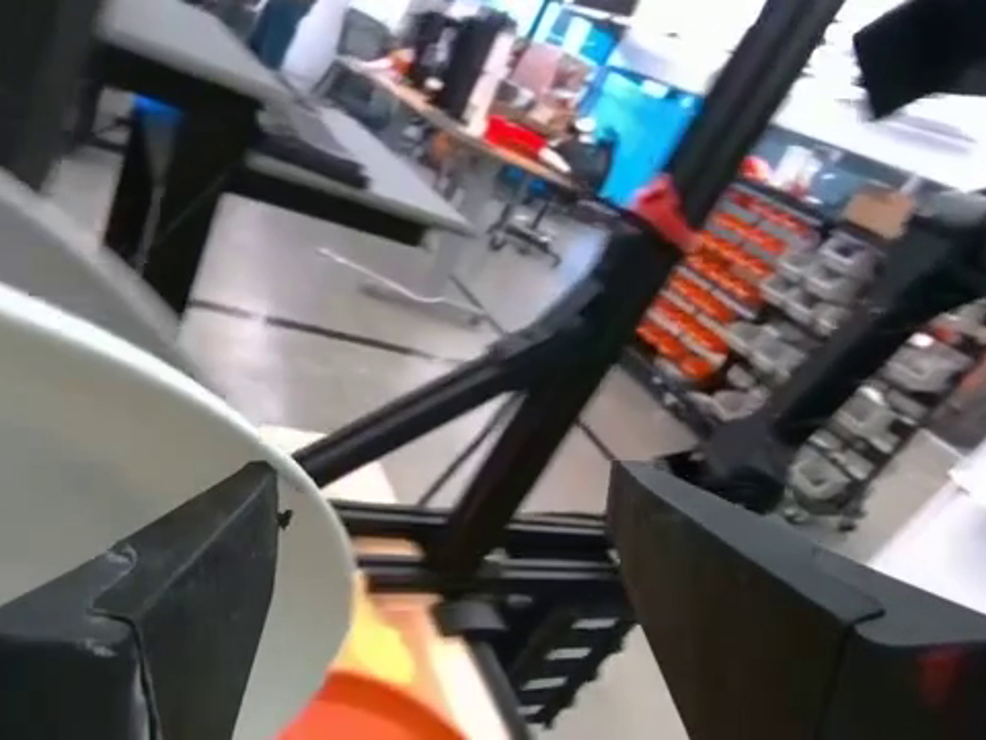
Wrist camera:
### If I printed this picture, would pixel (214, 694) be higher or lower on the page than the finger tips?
Lower.

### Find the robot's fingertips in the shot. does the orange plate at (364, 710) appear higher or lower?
Lower.

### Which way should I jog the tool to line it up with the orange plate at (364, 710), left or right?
Left.

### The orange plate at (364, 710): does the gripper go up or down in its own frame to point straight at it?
Down.

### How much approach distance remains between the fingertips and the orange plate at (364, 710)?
18 cm.

